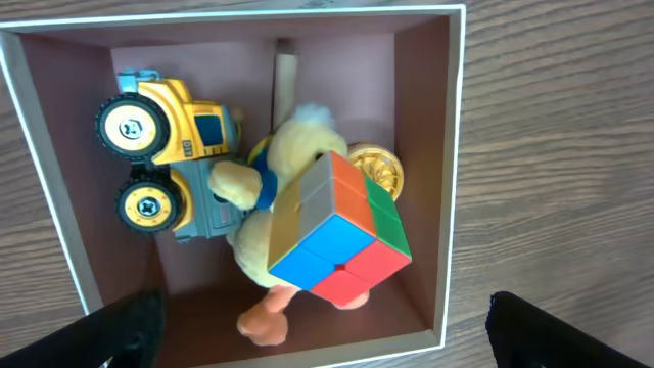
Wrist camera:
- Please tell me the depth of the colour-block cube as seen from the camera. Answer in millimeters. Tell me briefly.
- About 149 mm.
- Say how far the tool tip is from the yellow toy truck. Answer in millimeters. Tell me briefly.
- approx 129 mm
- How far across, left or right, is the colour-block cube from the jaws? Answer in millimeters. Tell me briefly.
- 6 mm right, approximately.
